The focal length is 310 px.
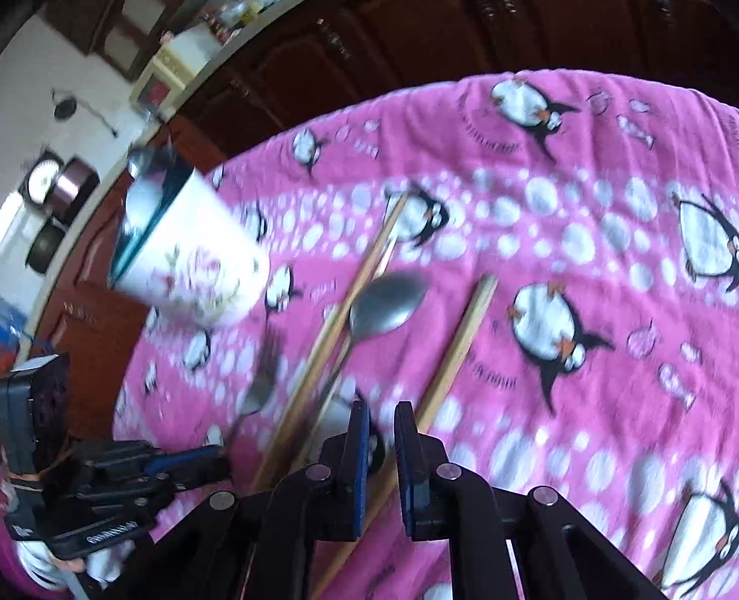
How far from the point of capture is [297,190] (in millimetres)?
278

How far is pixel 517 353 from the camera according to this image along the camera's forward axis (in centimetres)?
12.8

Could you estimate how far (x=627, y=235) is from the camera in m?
0.12

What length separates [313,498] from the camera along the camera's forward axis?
0.219 feet

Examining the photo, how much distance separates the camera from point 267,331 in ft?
0.73

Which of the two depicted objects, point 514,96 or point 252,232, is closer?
point 514,96

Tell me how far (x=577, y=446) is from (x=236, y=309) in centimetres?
25.3

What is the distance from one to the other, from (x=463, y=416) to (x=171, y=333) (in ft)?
1.12

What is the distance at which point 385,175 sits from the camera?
0.720 ft

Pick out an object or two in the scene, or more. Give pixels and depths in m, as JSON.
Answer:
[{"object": "chopsticks", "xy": [461, 342], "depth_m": 0.141}, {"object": "pink penguin cloth", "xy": [600, 256], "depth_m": 0.124}, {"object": "white flowery cup", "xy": [195, 271], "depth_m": 0.205}, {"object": "bright pink cloth", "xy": [600, 286], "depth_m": 0.119}, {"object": "spoon", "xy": [387, 302], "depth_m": 0.173}]

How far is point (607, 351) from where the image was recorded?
0.344ft

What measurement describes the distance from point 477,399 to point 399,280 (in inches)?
3.26

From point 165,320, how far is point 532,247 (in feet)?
1.35

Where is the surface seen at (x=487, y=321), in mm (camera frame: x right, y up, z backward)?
(57, -10, -144)

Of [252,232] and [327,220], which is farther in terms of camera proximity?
[252,232]

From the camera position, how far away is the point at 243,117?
3.173 ft

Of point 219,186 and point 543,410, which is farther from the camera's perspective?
point 219,186

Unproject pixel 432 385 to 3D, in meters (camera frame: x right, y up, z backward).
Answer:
(0.029, -0.039, -0.138)
